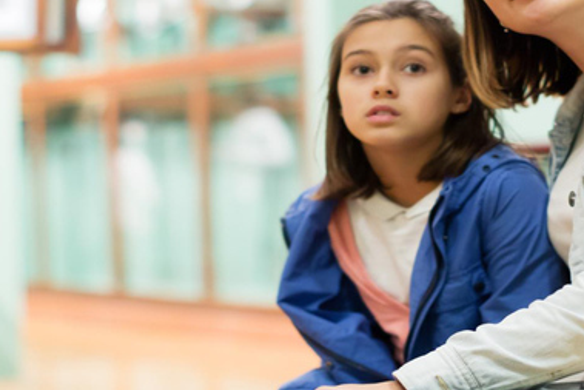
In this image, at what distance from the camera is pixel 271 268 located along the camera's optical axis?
7.81m

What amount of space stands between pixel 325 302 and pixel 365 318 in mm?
65

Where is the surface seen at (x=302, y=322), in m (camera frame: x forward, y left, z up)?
(1.83, -0.02, -0.18)

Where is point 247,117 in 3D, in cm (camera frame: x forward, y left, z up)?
(793, 28, 48)

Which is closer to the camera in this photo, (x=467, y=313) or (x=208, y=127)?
(x=467, y=313)

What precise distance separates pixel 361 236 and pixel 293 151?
5701mm

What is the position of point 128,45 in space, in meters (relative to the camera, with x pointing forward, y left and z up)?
(8.97, 1.15, 1.05)

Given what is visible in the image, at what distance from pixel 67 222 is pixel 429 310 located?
8.34m

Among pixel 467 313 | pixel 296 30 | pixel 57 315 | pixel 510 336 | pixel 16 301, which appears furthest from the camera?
pixel 57 315

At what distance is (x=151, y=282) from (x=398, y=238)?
7058mm

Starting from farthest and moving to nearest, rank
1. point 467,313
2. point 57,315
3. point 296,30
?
point 57,315 → point 296,30 → point 467,313

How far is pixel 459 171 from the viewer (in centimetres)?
186

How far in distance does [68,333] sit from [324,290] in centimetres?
655

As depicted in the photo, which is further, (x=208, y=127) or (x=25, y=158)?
(x=25, y=158)

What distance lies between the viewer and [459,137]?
1887 mm

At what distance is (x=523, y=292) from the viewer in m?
1.68

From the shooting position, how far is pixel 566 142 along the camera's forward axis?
67.6 inches

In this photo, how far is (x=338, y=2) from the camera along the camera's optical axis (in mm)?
7013

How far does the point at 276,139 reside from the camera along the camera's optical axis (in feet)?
25.3

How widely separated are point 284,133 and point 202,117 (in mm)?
840

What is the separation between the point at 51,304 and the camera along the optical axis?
9.83m

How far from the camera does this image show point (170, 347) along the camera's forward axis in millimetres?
7226

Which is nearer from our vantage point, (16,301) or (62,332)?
(16,301)
